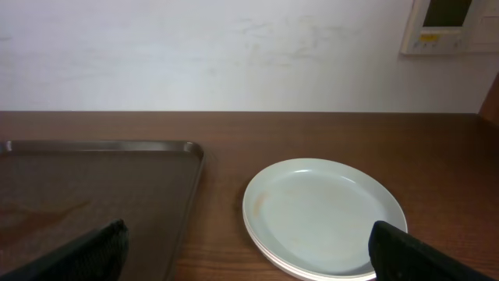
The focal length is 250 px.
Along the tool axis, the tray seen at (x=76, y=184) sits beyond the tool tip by 245mm.
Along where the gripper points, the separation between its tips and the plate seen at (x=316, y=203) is 202mm.
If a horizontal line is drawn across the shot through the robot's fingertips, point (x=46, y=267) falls below it.
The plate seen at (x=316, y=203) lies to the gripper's right.
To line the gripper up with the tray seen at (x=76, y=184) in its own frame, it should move 261mm to the left and 150mm down.
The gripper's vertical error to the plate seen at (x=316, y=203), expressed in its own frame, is 148mm down.
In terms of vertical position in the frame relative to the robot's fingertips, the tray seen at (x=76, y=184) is further up.
